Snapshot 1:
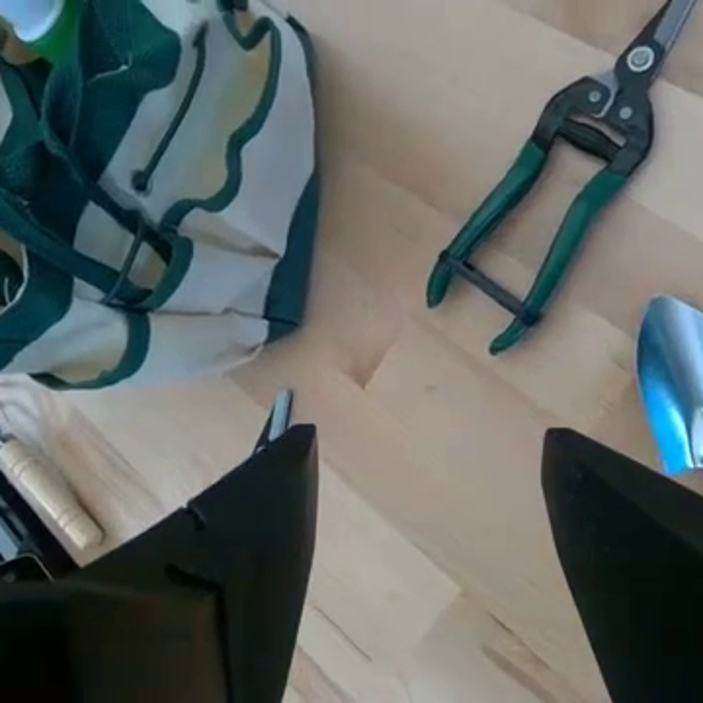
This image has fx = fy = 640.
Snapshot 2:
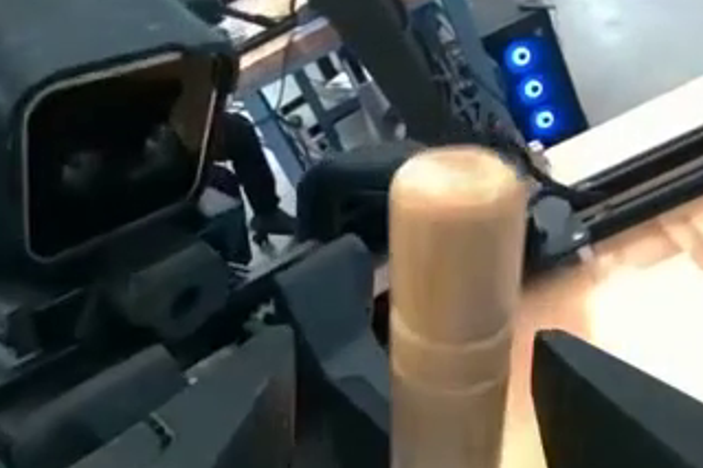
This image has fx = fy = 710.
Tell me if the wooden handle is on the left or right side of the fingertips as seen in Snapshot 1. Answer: left
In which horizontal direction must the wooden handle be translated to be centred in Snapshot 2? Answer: left
